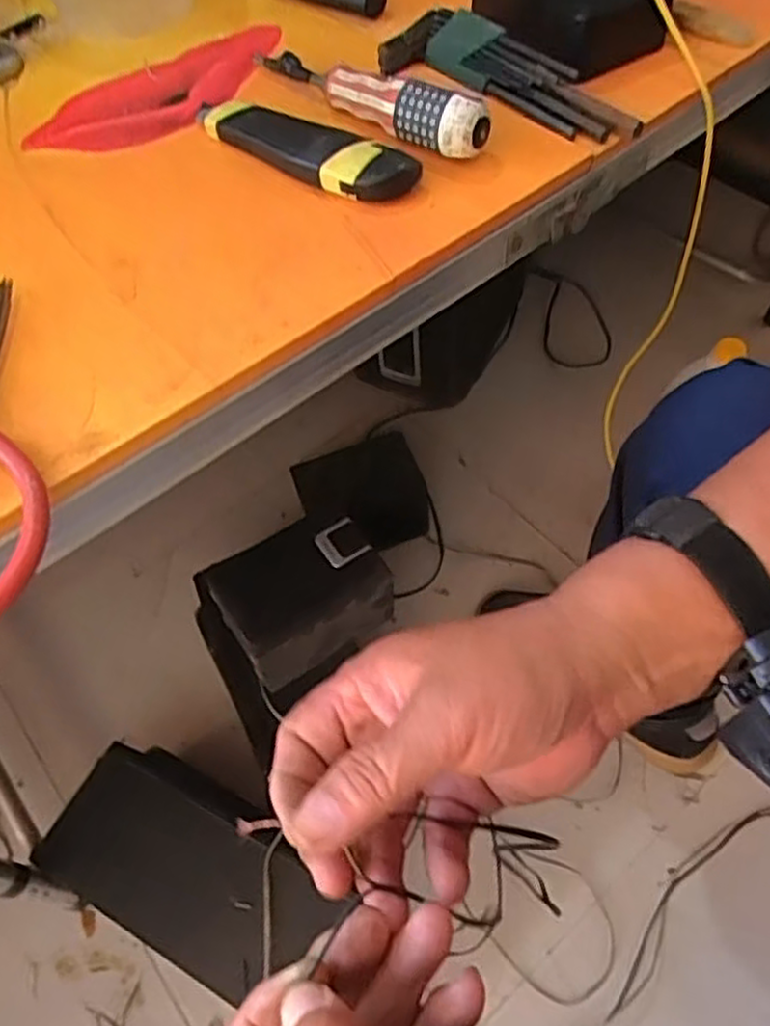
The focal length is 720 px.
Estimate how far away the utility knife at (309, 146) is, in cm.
42.0
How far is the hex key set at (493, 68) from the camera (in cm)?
44.5
